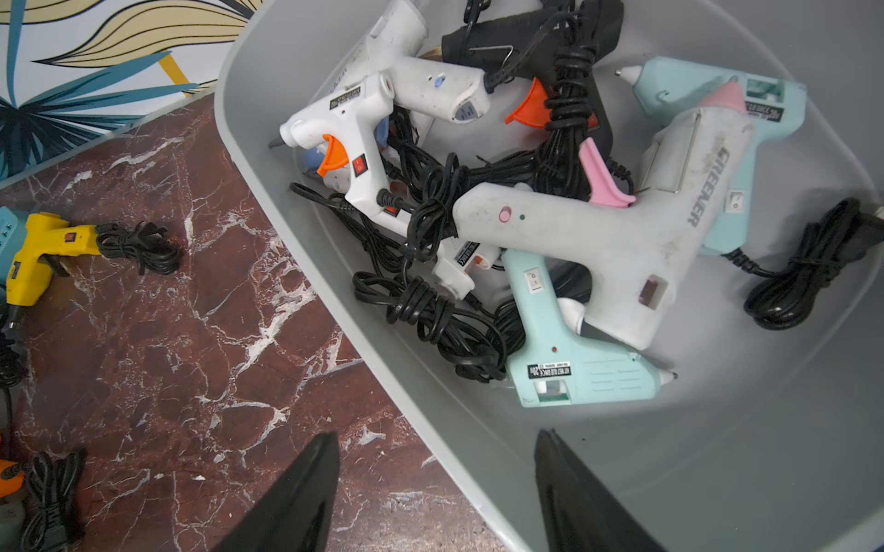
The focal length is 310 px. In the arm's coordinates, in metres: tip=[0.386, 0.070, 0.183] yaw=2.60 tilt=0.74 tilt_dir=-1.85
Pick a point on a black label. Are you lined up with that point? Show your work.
Black label: pixel (762, 112)
Spot straight below the gripper: (478, 395)
Gap right in the picture ≈ 0.191 m
Gap up in the picture ≈ 0.172 m
Picture right, in the arm's axes = (cos(yaw), sin(yaw)) = (cos(2.60), sin(2.60)) = (-0.857, 0.516)
Picture up, in the arm's axes = (-sin(yaw), cos(yaw)) = (-0.516, -0.857)
Move = gap right × picture right + gap up × picture up = 0.191 × (-0.857, 0.516) + 0.172 × (-0.516, -0.857) = (-0.252, -0.049) m
New position = tip + move = (0.386, 0.070) + (-0.252, -0.049) = (0.134, 0.021) m
Length of the move = √((-0.252)² + (-0.049)²) = 0.257 m
Lined up (within 0.02 m)? 0.257 ≥ 0.02, so no
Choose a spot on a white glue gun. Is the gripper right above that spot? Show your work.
White glue gun: pixel (636, 246)
Spot straight below the gripper: (478, 395)
Gap right in the picture ≈ 0.098 m
Gap up in the picture ≈ 0.085 m
Picture right, in the arm's axes = (cos(yaw), sin(yaw)) = (cos(2.60), sin(2.60)) = (-0.857, 0.516)
Picture up, in the arm's axes = (-sin(yaw), cos(yaw)) = (-0.516, -0.857)
Move = gap right × picture right + gap up × picture up = 0.098 × (-0.857, 0.516) + 0.085 × (-0.516, -0.857) = (-0.128, -0.022) m
New position = tip + move = (0.386, 0.070) + (-0.128, -0.022) = (0.258, 0.048) m
Length of the move = √((-0.128)² + (-0.022)²) = 0.130 m
Lined up (within 0.02 m)? 0.130 ≥ 0.02, so no
